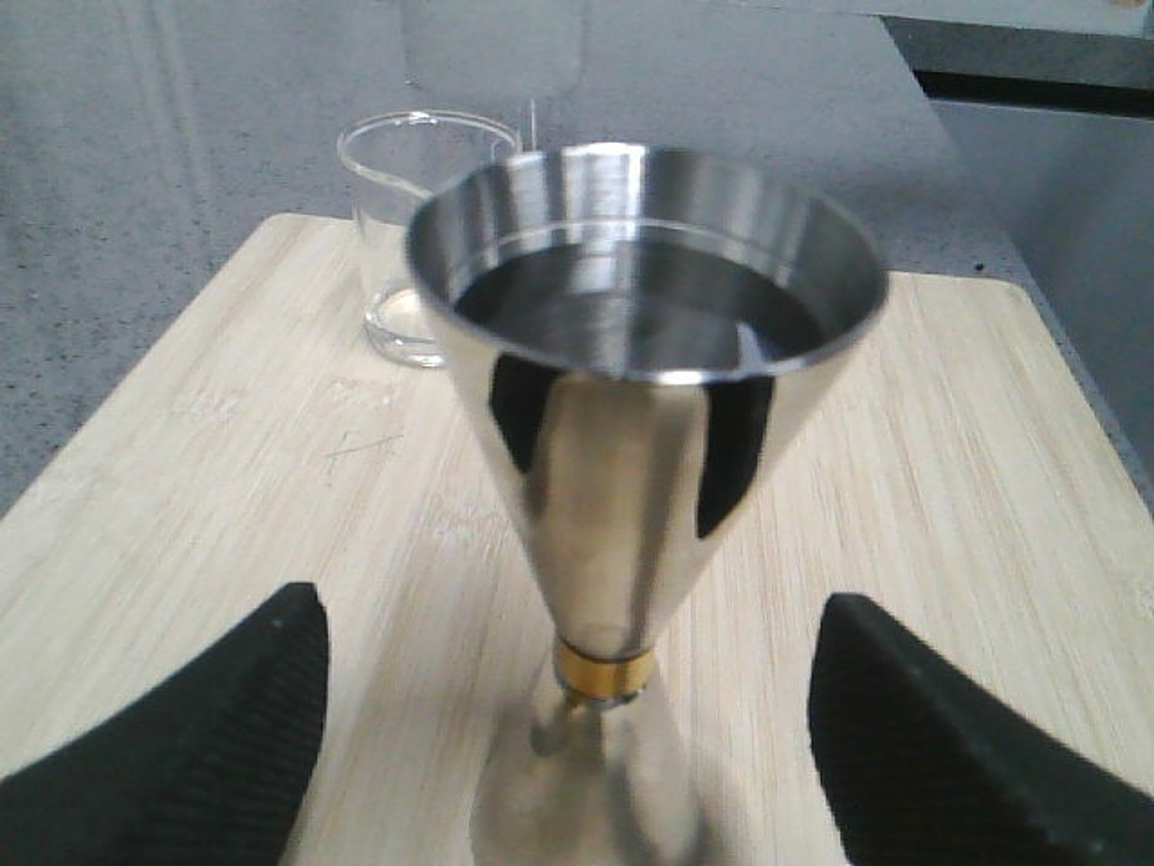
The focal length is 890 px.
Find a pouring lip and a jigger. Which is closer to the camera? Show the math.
Pouring lip: at (832, 347), depth ~ 8.2 cm
Jigger: at (642, 311), depth ~ 10.8 cm
Compare the depths: 8.2 < 10.8
Closer: pouring lip
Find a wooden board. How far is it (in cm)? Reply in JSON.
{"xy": [956, 488], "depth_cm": 23.4}
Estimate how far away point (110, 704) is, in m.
0.17
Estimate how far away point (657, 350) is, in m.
0.10
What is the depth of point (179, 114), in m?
0.46
